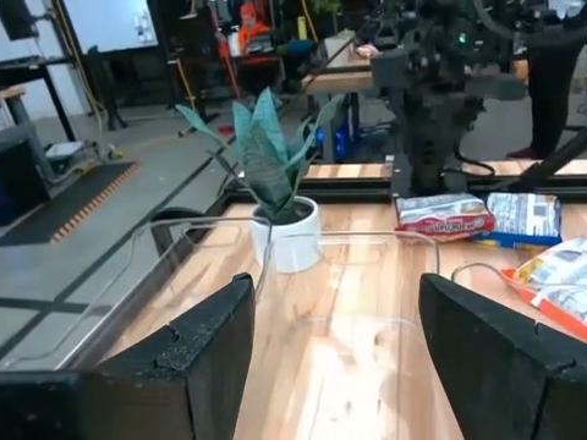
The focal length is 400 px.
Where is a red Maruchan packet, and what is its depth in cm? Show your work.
Location: (448, 218)
Edges: (398, 221), (492, 215)
Apparent size = √((492 - 398)² + (221 - 215)²) = 94 px
True size ≈ 13.0 cm
Depth = focal length × true size / apparent size = 400 × 13.0 / 94 = 55.3 cm
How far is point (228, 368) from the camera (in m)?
0.079
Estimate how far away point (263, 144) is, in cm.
48.4
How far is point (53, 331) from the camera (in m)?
1.805
